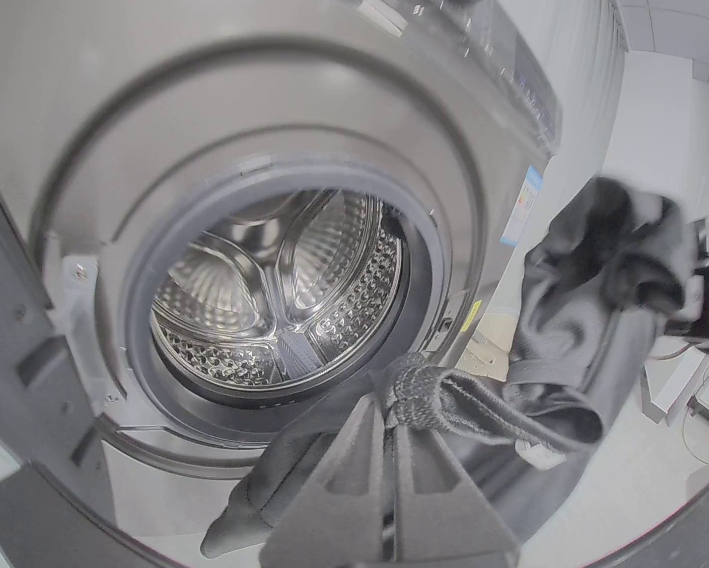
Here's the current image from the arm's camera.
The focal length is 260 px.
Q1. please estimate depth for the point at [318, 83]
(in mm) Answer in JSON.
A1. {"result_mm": 134}

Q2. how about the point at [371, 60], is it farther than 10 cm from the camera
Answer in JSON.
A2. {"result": true}

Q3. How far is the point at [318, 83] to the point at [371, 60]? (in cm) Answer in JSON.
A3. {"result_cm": 3.9}

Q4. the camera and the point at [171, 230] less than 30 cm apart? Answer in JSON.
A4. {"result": true}

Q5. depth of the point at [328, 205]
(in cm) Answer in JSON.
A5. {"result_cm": 50.4}

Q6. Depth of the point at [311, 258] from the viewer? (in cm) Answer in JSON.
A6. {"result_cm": 54.5}

